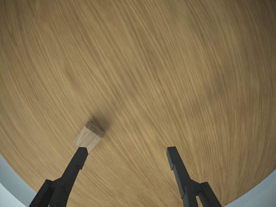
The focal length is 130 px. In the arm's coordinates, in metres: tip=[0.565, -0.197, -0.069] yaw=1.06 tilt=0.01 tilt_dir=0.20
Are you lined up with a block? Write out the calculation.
Block: at (88, 137)
Where the gripper would land: (127, 138)
Offset right in the image ~ -0.047 m
Offset up in the image ~ 0.010 m
Image right, in the arm's axes = (cos(yaw), sin(yaw)) = (cos(1.06), sin(1.06)) = (0.489, 0.872)
Image up, in the arm's axes = (-sin(yaw), cos(yaw)) = (-0.872, 0.489)
Move = offset right * image right + offset up * image up = -0.047 * (0.489, 0.872) + 0.010 * (-0.872, 0.489) = (-0.032, -0.036) m
New position = tip + move = (0.565, -0.197) + (-0.032, -0.036) = (0.533, -0.233) m
Length of the move = sqrt((-0.032)**2 + (-0.036)**2) = 0.048 m
Lined up (within 0.02 m)? 0.048 >= 0.02, so no
